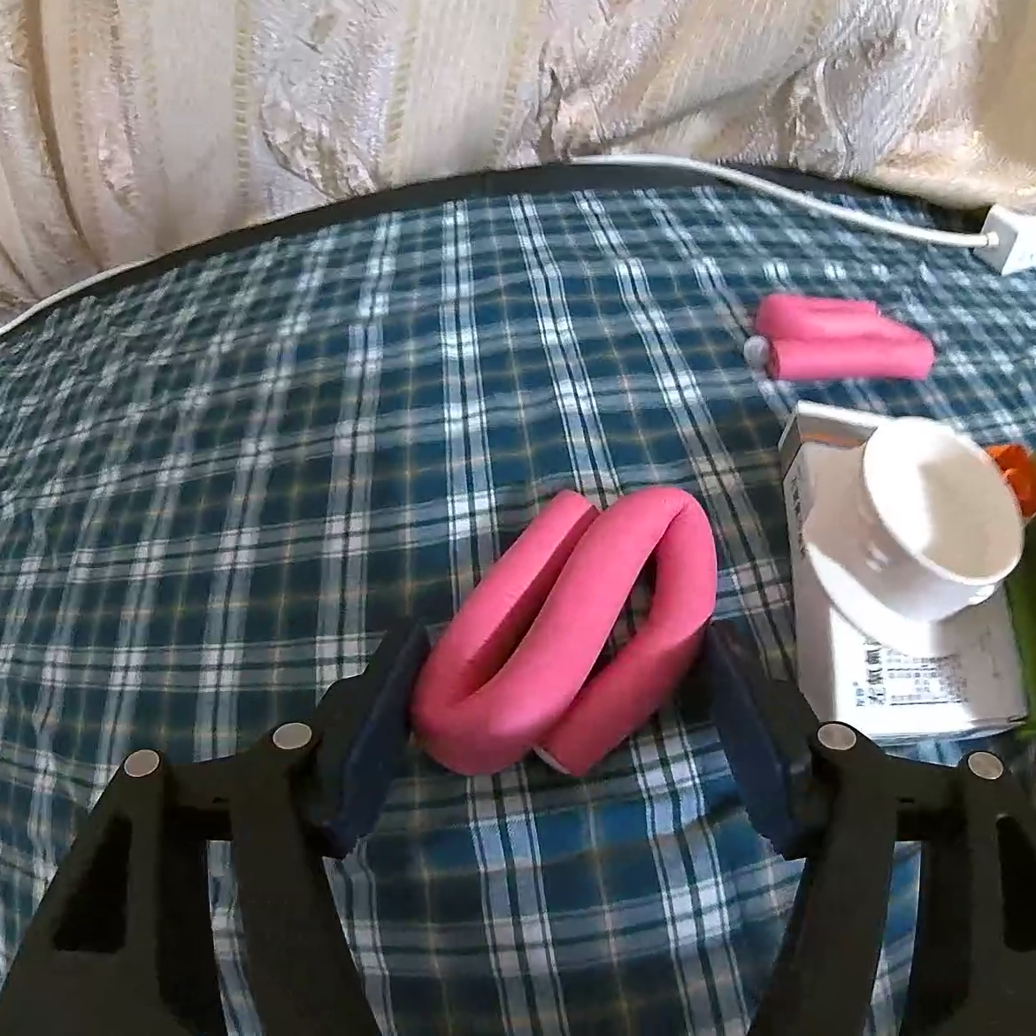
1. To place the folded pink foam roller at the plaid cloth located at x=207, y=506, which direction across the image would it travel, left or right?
left
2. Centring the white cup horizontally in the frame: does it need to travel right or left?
left
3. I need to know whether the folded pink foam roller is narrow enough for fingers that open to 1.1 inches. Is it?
no
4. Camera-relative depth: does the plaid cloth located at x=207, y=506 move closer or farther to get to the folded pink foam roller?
closer
